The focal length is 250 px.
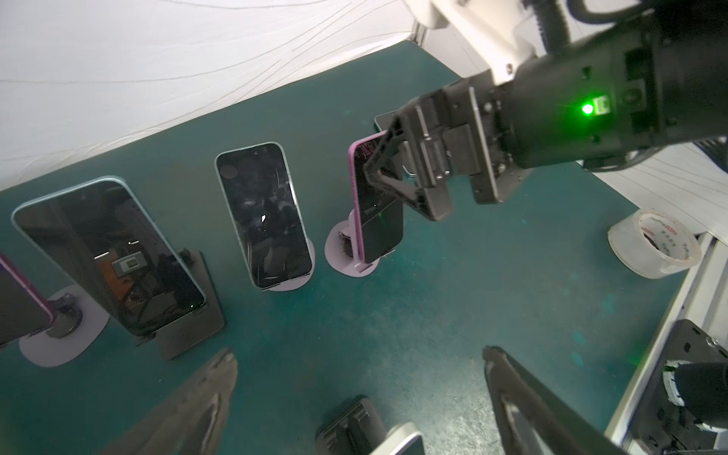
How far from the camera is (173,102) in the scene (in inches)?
17.57

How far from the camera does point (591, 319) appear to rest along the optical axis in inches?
14.28

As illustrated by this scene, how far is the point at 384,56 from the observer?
633mm

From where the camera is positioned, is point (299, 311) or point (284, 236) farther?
point (299, 311)

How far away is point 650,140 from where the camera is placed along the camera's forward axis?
0.10 m

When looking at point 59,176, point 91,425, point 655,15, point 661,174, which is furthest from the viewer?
point 661,174

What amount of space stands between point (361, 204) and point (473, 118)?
6.36 inches

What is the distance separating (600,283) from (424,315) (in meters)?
0.29

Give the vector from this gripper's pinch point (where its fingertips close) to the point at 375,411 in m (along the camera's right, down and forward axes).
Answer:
(0.018, 0.150, 0.190)

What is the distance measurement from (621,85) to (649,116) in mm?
16

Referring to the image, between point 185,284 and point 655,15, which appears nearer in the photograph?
point 655,15

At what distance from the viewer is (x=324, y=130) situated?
492 mm

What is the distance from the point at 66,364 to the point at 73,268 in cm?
16.0

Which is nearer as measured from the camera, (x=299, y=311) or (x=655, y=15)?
(x=655, y=15)

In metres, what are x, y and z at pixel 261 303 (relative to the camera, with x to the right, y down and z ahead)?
(-0.127, 0.103, 0.332)

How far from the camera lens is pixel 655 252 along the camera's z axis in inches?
14.65

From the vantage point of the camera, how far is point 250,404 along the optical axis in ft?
0.92

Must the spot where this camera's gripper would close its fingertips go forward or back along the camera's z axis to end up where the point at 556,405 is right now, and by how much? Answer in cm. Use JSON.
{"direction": "back", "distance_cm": 2.8}

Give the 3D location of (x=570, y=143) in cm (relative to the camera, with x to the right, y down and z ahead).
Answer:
(10.1, -3.3, 12.3)

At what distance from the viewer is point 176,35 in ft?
1.27

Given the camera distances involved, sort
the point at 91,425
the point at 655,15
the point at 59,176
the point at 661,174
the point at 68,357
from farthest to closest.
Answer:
the point at 661,174 → the point at 59,176 → the point at 68,357 → the point at 91,425 → the point at 655,15

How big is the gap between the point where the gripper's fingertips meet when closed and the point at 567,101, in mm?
141

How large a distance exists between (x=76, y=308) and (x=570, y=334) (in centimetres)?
63.1

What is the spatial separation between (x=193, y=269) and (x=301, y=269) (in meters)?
0.16

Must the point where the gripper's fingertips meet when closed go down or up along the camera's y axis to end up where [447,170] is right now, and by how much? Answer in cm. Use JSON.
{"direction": "up", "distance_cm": 7.7}

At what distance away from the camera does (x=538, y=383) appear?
74 mm

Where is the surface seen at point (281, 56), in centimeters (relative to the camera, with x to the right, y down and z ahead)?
(-15.7, -30.4, 51.4)
